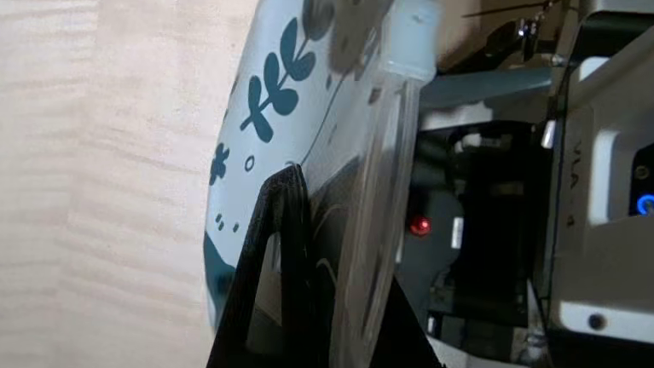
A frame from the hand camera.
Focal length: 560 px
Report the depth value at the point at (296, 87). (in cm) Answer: Its depth is about 13.2 centimeters.
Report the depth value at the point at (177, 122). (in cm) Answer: Its depth is about 27.1 centimeters.
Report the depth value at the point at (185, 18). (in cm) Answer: Its depth is about 27.9 centimeters.
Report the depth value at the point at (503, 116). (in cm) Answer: Its depth is about 85.0 centimeters.
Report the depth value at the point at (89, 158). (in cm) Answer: Its depth is about 26.6 centimeters.
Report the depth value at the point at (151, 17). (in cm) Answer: Its depth is about 27.9 centimeters.
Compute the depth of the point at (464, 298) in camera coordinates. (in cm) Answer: I'd estimate 83.5 centimeters.
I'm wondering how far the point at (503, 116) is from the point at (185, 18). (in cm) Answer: They're about 65.9 centimeters apart.
